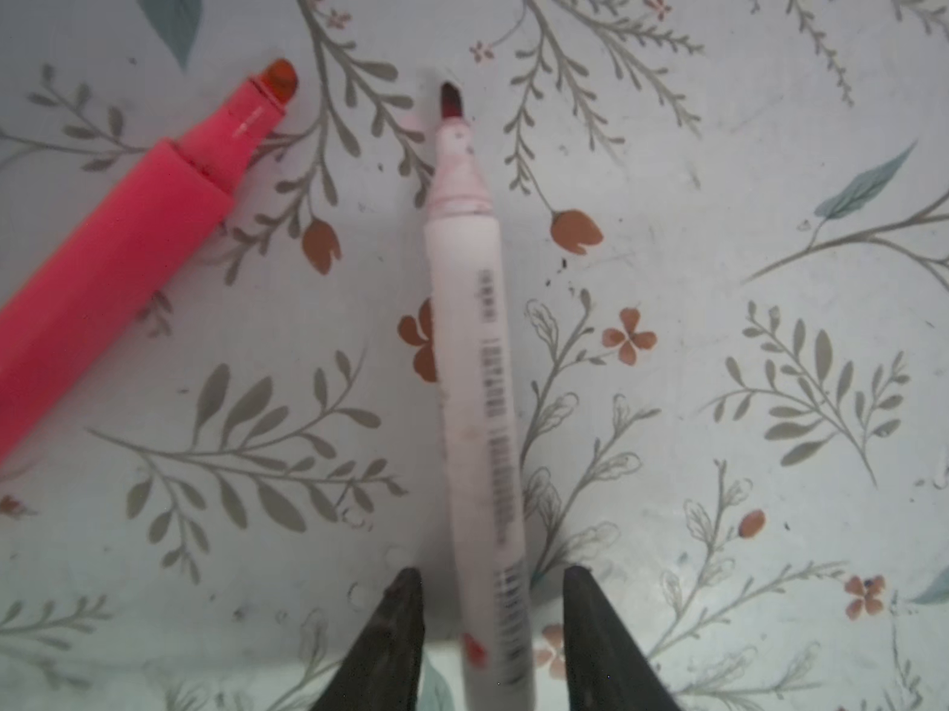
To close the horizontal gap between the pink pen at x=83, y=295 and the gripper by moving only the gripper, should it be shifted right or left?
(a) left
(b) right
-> (a)
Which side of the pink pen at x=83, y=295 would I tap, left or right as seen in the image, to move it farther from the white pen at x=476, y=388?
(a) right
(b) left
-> (a)
